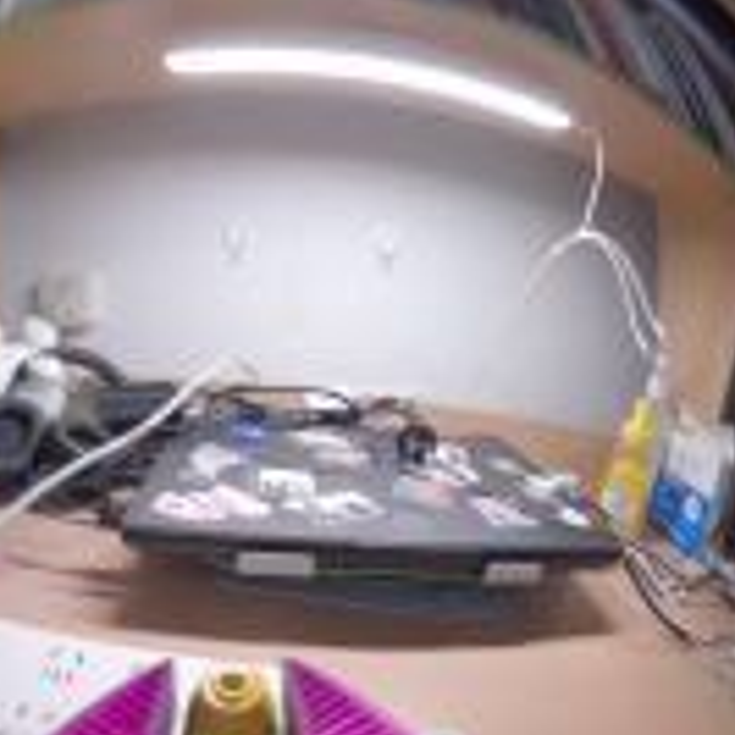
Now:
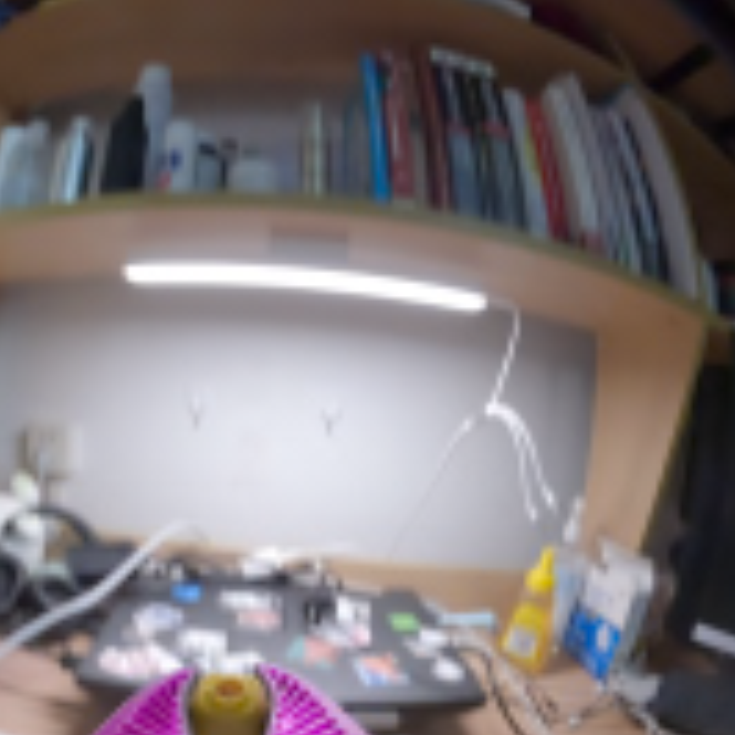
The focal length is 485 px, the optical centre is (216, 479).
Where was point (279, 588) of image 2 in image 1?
[356, 428]
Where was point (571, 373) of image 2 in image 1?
[628, 238]
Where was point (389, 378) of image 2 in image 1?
[449, 215]
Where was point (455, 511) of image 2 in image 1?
[522, 365]
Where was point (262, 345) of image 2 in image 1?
[308, 174]
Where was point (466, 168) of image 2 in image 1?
[531, 5]
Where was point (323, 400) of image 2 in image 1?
[378, 234]
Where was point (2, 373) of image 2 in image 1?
[9, 226]
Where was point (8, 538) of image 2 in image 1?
[21, 384]
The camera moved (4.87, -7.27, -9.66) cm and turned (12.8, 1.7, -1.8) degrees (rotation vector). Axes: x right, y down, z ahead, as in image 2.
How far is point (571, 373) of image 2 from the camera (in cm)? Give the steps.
Same point in image 1: (628, 238)
Lens distortion: too large to triangulate
Depth by eye ≈ 68.3 cm
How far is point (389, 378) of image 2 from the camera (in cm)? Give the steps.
Same point in image 1: (449, 215)
Lens distortion: too large to triangulate
Depth by eye ≈ 74.1 cm
